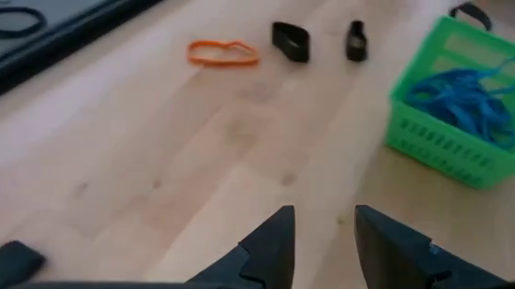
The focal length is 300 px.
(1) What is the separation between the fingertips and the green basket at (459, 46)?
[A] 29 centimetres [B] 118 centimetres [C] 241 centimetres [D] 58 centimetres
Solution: A
